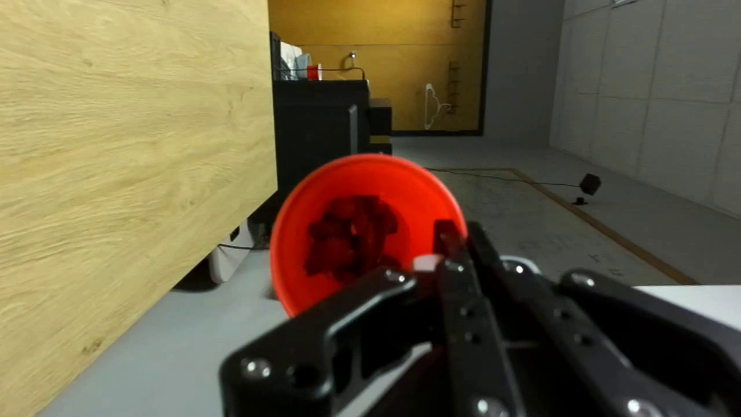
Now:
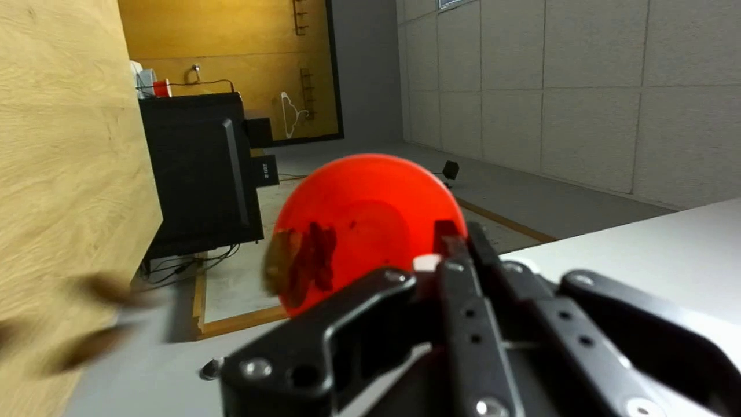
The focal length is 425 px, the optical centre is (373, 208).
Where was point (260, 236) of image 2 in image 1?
hidden
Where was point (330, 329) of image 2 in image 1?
on the gripper
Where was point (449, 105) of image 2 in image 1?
[607, 111]
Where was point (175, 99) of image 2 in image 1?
[313, 83]
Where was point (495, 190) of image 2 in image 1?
[641, 215]
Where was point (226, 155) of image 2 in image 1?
[346, 139]
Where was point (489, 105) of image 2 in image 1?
[656, 117]
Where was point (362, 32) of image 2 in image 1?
[521, 26]
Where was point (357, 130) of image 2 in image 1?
[498, 129]
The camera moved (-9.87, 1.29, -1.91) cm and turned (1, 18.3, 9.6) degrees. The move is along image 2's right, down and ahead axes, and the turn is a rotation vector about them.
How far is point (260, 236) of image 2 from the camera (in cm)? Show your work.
Same point in image 1: hidden, so can't triangulate
Depth ≈ 141.6 cm
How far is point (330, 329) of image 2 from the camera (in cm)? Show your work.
Same point in image 1: it moves with the camera, so can't triangulate
Depth ≈ 9.8 cm
